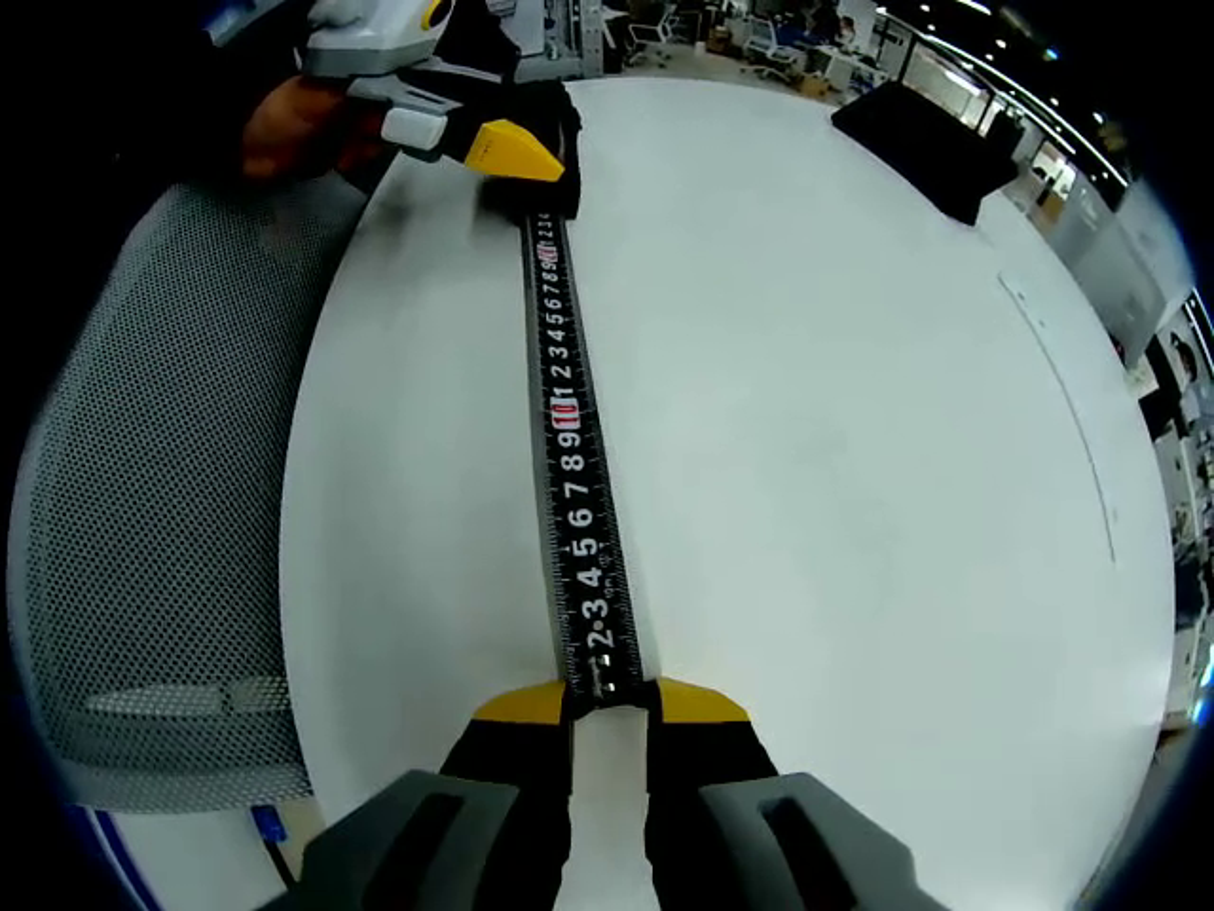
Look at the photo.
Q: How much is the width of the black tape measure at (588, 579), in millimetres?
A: It measures about 22 millimetres.
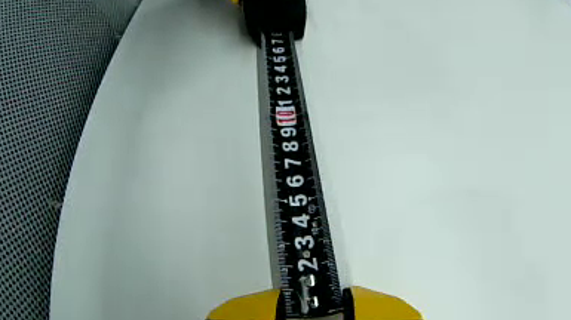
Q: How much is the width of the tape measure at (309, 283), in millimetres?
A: It measures about 26 millimetres.
